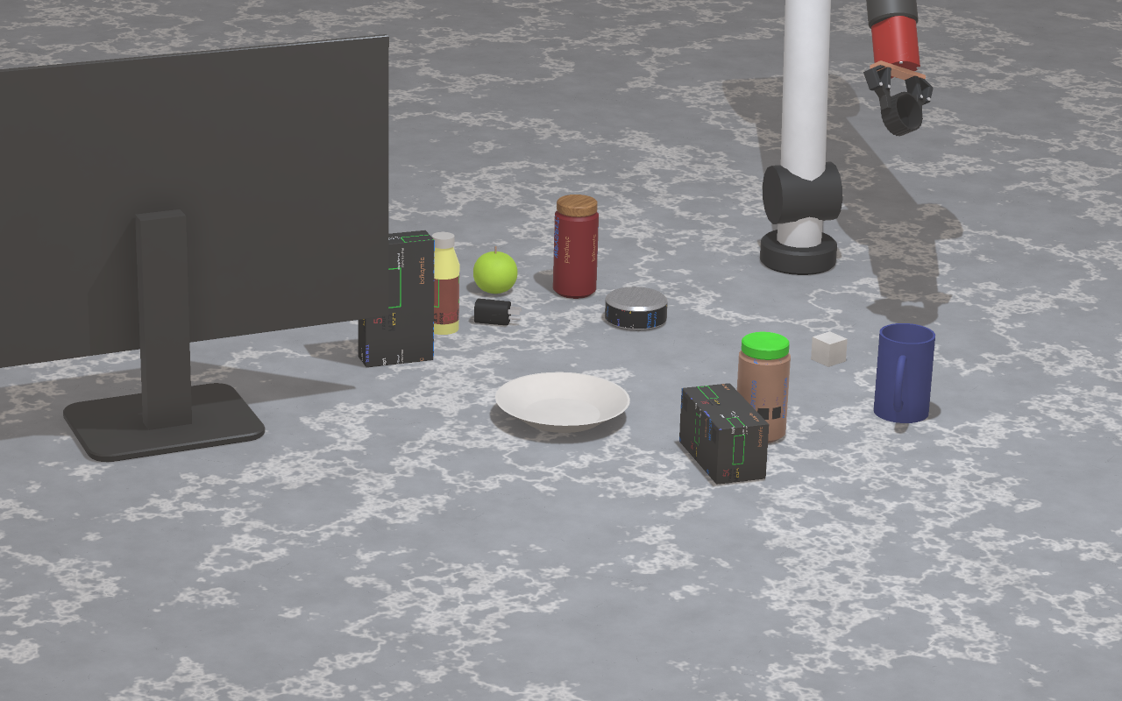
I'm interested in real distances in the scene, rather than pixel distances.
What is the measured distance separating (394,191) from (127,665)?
151.9 centimetres

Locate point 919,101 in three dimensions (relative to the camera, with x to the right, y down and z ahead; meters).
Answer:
(0.470, -0.326, 3.454)

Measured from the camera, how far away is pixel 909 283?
3.78 meters

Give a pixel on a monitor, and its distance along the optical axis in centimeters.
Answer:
(189, 219), 316.4 centimeters

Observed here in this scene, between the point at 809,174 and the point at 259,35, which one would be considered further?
the point at 259,35

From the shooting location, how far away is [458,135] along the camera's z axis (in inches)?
171.83

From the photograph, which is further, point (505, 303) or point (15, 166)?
point (505, 303)

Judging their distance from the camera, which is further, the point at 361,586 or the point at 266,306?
the point at 266,306

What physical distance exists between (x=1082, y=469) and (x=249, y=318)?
1.03 meters

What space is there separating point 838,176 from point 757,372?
655mm

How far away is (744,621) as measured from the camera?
2.82 metres

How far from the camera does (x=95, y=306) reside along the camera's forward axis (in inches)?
124.19

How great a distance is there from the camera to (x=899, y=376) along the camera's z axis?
3.26 meters

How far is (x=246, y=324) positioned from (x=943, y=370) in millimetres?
924

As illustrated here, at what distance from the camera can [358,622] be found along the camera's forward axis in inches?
109.98

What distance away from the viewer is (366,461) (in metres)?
3.17

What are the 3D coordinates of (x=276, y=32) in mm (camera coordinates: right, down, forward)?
(-530, -592, 4914)

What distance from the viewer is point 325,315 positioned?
3.28m

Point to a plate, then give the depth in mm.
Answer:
[562, 400], 3344 mm
